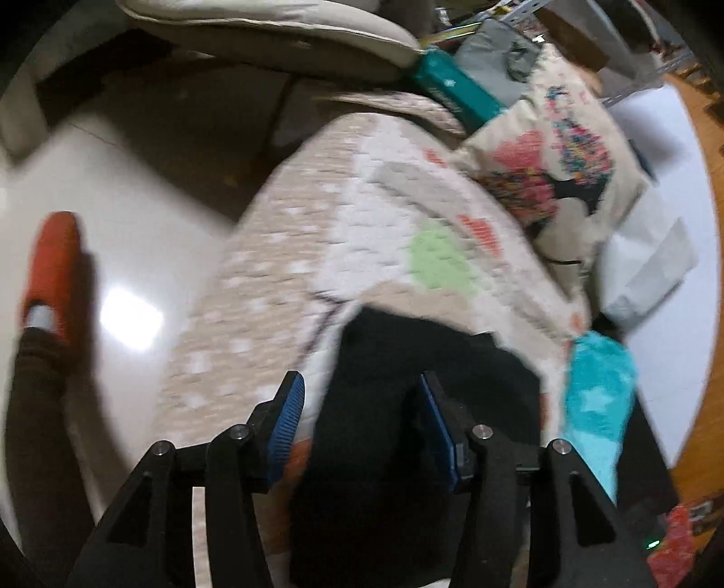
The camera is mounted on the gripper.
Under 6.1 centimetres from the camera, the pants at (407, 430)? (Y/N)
N
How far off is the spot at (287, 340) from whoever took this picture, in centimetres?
~17.3 centimetres
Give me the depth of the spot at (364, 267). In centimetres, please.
~21.3 centimetres
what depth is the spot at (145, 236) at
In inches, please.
~16.1 inches
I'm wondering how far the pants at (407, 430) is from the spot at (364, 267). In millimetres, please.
~126 millimetres
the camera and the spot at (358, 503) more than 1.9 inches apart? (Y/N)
Y
